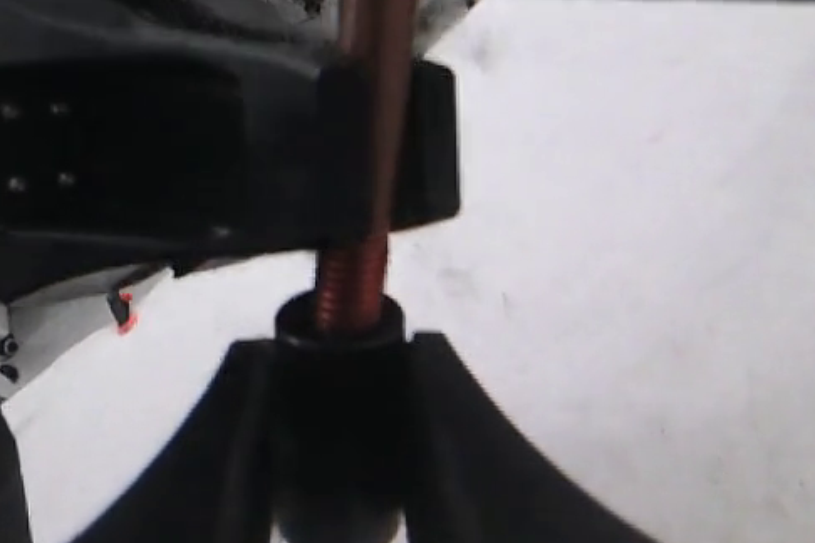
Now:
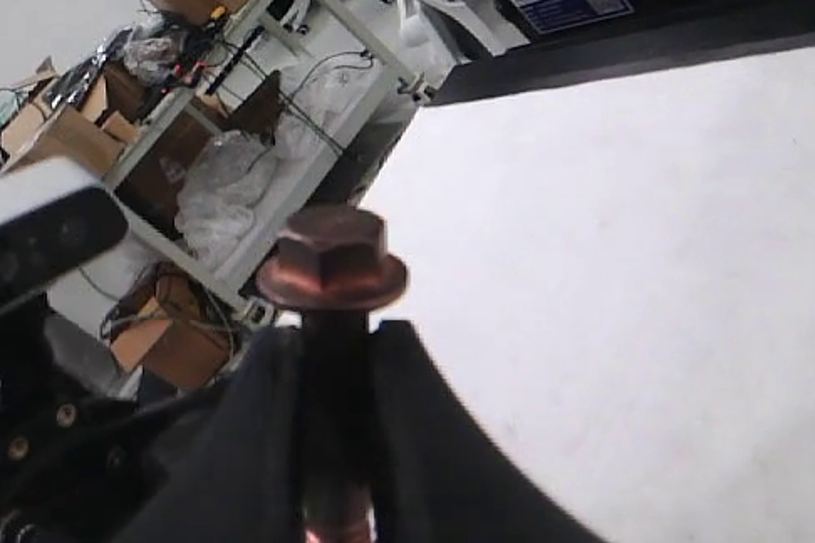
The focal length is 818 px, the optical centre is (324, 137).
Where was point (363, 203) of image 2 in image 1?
hidden
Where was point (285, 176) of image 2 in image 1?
hidden
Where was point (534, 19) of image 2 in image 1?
out of view
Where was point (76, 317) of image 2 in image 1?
hidden
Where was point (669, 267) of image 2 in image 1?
[715, 188]
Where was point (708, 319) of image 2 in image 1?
[742, 243]
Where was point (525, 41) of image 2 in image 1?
out of view
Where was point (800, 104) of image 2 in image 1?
out of view
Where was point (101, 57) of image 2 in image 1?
out of view
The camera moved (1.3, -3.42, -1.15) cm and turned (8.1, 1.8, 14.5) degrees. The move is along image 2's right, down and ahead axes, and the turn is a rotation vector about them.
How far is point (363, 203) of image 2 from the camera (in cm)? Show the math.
Same point in image 1: hidden, so can't triangulate
Depth ≈ 80.4 cm
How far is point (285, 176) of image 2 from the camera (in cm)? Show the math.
Same point in image 1: hidden, so can't triangulate
Depth ≈ 264.8 cm
